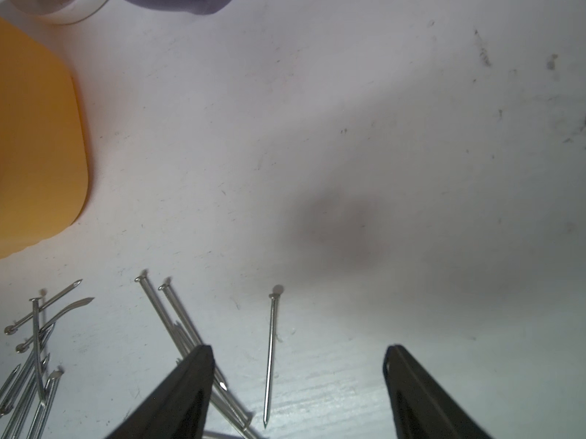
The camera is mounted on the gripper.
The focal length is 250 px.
Can you tell me the distance from the gripper's fingers to the nail seen at <10, 330>?
I'd put it at 24.9 cm.
